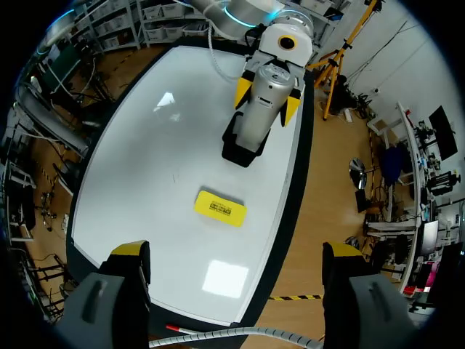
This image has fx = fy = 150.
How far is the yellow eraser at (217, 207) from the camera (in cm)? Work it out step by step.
Physical size ≈ 10.8 cm
Opposite edges: (197, 200), (244, 218)
Apparent size = √((244 - 197)² + (218 - 200)²) = 50 px
Depth = focal length · physical size / apparent size = 150 · 10.8 / 50 = 32.4 cm
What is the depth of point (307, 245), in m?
1.134
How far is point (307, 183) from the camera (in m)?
1.256
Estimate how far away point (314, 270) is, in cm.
108.5
